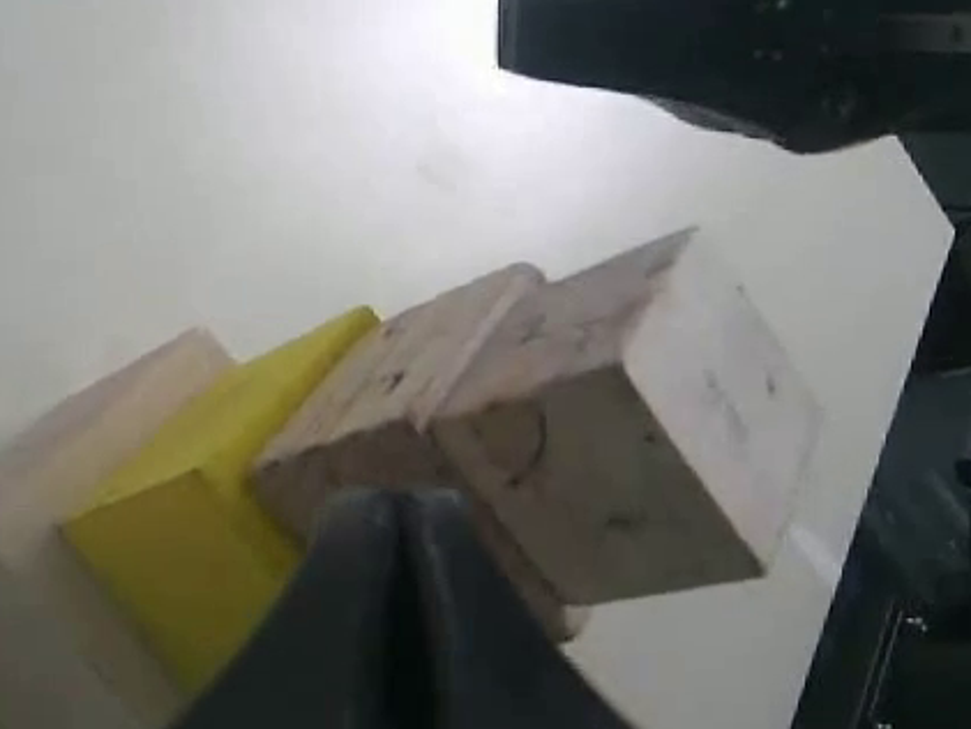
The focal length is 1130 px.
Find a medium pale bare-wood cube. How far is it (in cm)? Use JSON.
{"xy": [633, 421], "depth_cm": 16.0}
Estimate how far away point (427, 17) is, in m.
0.519
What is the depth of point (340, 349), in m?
0.245
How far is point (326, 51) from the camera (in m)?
0.468
